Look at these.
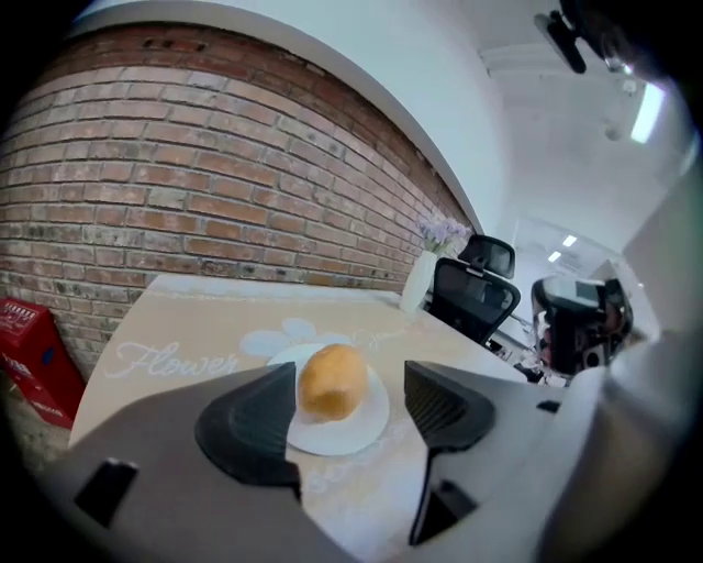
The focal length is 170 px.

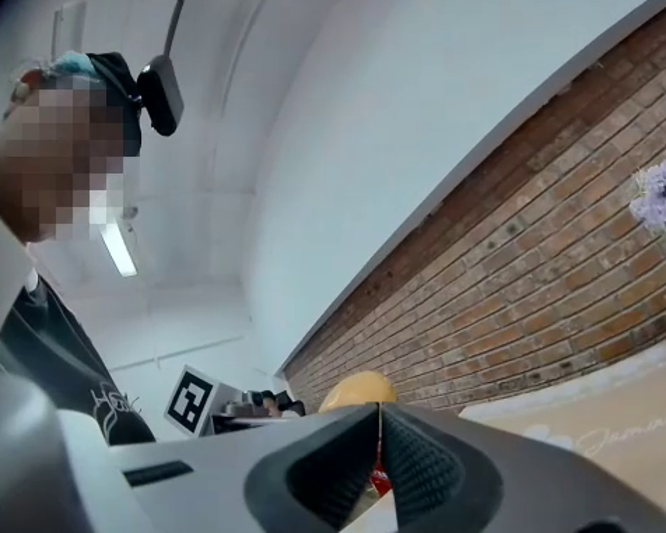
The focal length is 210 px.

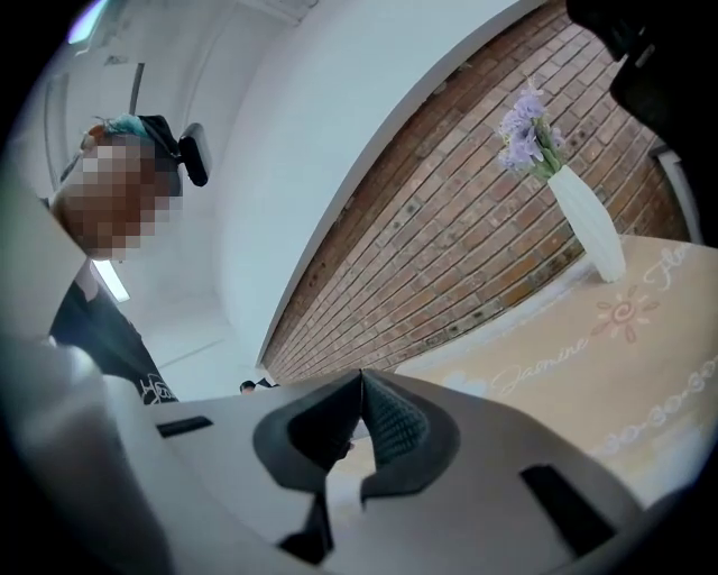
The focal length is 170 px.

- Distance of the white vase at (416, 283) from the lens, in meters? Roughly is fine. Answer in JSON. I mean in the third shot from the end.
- {"value_m": 0.52}
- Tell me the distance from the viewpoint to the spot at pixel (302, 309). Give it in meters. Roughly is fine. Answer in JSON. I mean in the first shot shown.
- {"value_m": 0.35}
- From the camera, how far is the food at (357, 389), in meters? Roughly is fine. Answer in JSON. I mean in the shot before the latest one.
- {"value_m": 0.17}
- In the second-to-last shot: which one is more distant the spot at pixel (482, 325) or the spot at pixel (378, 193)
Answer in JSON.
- {"value": "spot at pixel (378, 193)"}
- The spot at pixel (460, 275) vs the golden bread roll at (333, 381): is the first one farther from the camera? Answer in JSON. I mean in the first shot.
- {"value": true}
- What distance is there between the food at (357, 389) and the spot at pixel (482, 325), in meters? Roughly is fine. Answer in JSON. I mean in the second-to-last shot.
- {"value_m": 0.67}
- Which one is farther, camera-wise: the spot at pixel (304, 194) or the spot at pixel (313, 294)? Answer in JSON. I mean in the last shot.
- {"value": "spot at pixel (313, 294)"}
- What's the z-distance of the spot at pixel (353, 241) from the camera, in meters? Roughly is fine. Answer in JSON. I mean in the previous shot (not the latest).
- {"value_m": 0.98}
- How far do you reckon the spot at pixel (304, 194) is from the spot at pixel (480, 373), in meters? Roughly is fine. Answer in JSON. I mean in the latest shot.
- {"value_m": 0.89}
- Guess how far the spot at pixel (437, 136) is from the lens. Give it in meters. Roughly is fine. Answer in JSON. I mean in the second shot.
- {"value_m": 0.59}
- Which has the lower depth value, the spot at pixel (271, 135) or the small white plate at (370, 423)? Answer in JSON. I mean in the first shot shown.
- {"value": "small white plate at (370, 423)"}
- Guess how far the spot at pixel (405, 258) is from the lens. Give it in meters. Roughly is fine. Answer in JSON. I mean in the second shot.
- {"value_m": 0.90}
